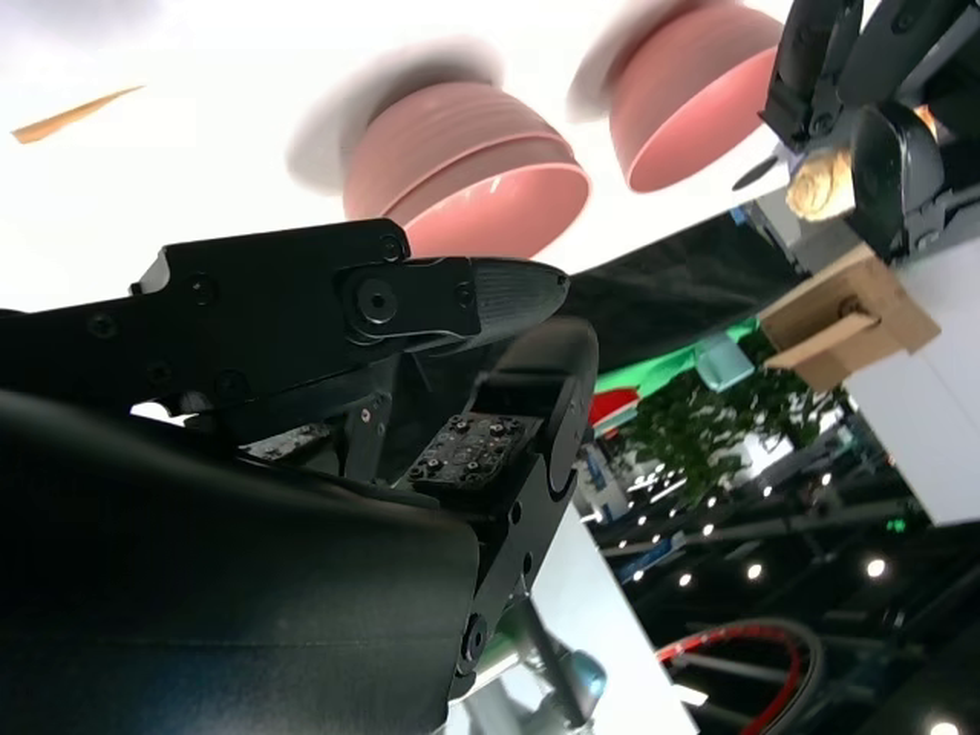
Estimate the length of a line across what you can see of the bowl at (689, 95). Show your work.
Real span ≈ 8.6 cm
Edges: (656, 32), (733, 147)
Span in pixels = √((733 - 656)² + (147 - 32)²) = 138 px
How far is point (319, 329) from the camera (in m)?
0.087
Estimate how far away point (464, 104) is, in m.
0.273
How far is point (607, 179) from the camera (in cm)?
51.7
